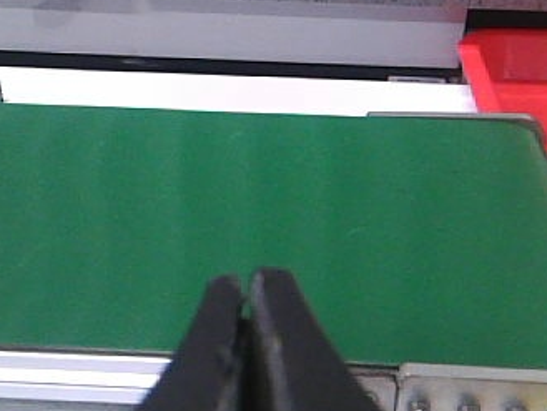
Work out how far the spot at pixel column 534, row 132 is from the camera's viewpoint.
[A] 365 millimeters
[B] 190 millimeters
A

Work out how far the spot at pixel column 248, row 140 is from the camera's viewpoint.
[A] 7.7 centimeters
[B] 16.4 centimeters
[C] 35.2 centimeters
C

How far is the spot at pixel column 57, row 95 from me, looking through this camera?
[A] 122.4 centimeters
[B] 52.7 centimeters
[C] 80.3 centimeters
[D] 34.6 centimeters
B

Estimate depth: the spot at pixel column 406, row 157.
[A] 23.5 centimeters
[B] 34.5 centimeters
B

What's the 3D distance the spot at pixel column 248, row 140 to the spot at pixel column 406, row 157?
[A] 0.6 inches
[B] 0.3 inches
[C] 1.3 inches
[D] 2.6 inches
D

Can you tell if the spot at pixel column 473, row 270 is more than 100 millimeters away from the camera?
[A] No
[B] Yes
B

